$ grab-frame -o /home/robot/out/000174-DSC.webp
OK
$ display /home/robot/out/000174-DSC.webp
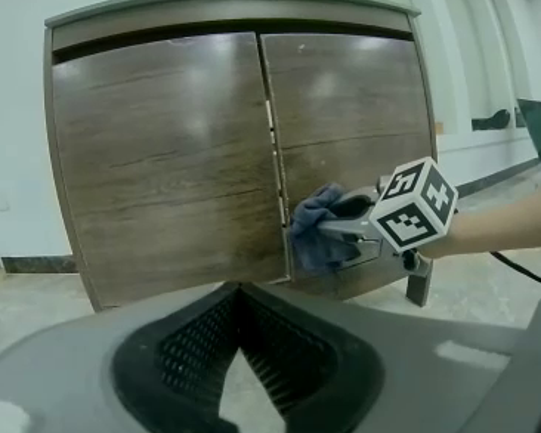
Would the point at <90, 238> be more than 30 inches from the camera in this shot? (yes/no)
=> No
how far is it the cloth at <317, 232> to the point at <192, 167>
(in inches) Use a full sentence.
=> The distance from the cloth at <317, 232> to the point at <192, 167> is 8.9 inches.
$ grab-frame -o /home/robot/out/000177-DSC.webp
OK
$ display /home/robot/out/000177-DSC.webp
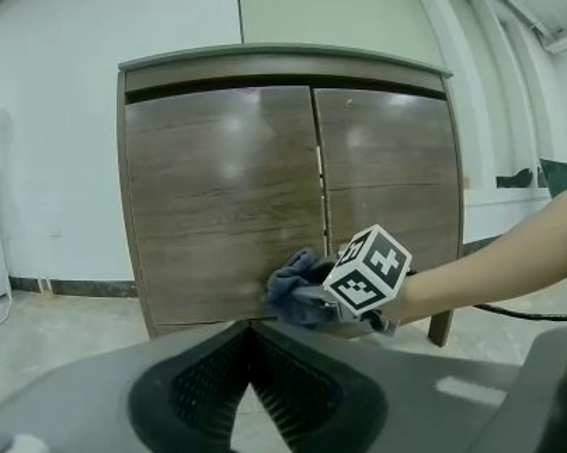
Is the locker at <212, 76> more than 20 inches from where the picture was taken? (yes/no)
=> No
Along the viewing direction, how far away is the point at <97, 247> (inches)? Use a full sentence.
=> The point at <97, 247> appears at a camera distance of 30.2 inches.
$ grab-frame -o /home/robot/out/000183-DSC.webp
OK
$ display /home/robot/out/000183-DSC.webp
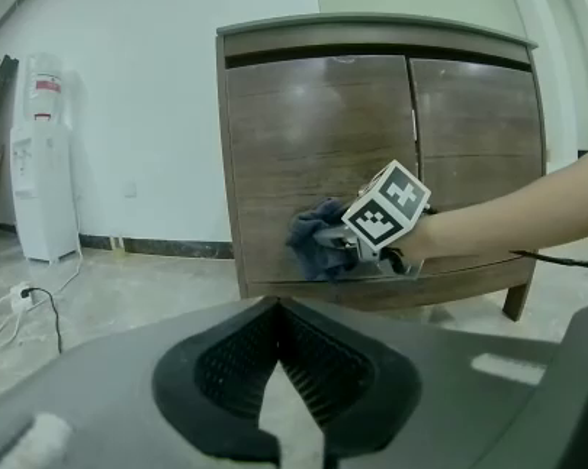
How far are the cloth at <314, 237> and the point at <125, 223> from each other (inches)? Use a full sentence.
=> The distance of the cloth at <314, 237> from the point at <125, 223> is about 45.9 inches.
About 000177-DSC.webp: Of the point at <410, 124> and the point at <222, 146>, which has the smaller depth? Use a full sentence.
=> Of the point at <410, 124> and the point at <222, 146>, the lower depth value goes to the point at <222, 146>.
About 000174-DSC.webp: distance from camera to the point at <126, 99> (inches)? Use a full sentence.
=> The z-distance from the camera to the point at <126, 99> is 10.4 inches.
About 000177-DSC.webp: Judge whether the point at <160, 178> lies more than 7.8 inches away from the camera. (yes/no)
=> Yes
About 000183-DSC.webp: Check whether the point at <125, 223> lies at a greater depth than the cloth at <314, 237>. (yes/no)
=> Yes
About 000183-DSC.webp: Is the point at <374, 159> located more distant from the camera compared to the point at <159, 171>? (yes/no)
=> No
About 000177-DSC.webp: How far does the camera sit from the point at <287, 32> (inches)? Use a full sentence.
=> The image puts the point at <287, 32> at a depth of 38.2 inches.
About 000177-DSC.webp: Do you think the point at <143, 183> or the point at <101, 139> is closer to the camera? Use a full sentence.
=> Weighing the point at <143, 183> against the point at <101, 139> for camera distance, the nearer is the point at <143, 183>.
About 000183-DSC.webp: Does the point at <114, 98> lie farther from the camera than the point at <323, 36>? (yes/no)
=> Yes
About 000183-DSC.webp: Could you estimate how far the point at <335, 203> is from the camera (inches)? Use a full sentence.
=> The depth of the point at <335, 203> is 15.9 inches.
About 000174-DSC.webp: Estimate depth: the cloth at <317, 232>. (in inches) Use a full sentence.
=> Relative to the camera, the cloth at <317, 232> sits at a depth of 14.6 inches.
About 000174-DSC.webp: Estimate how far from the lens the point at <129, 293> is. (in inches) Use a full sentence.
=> From where the picture was taken, the point at <129, 293> is about 13.7 inches away.
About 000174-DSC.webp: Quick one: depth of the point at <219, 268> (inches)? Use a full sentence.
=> The point at <219, 268> lies at roughly 15.1 inches from the camera.
